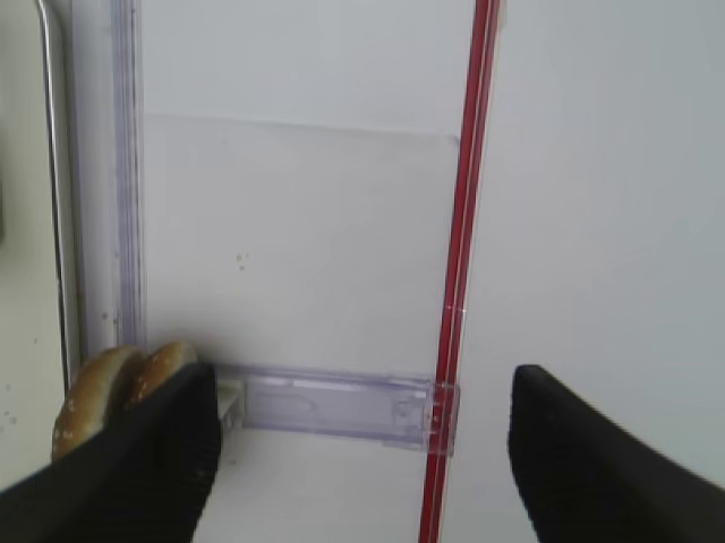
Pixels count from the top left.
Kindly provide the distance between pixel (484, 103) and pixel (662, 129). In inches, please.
Around 3 inches.
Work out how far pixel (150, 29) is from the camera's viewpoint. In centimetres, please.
26 centimetres or so.
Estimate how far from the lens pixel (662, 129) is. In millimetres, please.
254 millimetres, roughly.
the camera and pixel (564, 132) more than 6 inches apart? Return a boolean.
true
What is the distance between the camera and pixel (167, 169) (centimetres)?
27 centimetres from the camera.
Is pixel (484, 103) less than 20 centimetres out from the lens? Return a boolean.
false
